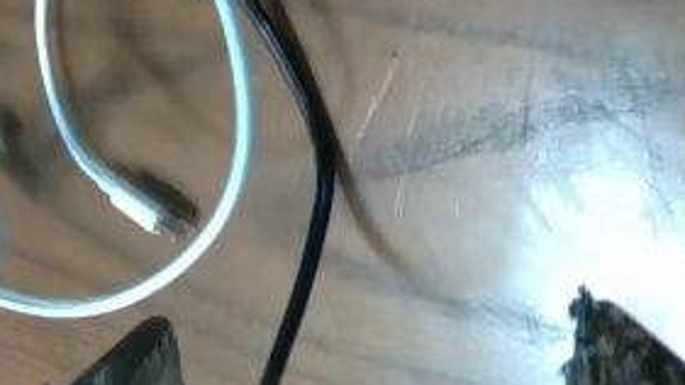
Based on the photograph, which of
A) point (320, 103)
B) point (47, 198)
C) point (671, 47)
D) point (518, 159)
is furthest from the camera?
point (47, 198)

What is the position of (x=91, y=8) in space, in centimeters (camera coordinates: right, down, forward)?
(-6.8, -5.0, 21.2)

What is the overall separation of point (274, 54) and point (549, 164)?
0.068m

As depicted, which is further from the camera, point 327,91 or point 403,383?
point 403,383

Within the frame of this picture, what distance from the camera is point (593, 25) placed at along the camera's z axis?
14.4 centimetres

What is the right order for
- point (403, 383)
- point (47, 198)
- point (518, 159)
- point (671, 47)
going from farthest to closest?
point (47, 198)
point (403, 383)
point (518, 159)
point (671, 47)

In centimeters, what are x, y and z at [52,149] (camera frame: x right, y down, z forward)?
(-8.9, -1.3, 24.4)

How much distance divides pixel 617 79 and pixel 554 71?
12 millimetres

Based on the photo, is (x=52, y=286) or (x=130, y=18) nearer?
(x=130, y=18)

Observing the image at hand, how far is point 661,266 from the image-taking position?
0.513 feet

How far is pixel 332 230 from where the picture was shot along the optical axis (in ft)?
0.647

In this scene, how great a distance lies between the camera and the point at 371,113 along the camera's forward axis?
178 millimetres

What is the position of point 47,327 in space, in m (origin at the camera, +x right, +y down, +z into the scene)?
(-0.101, 0.046, 0.281)

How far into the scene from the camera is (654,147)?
148 millimetres

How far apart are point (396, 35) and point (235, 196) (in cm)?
6.5

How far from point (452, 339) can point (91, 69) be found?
0.122 m

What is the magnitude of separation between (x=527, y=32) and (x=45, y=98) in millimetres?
151

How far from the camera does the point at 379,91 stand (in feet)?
0.572

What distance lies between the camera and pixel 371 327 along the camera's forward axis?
203 mm

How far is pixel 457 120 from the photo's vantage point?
0.549 ft

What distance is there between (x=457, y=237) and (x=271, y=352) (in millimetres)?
73

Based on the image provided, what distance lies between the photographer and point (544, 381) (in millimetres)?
181

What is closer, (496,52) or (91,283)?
(496,52)
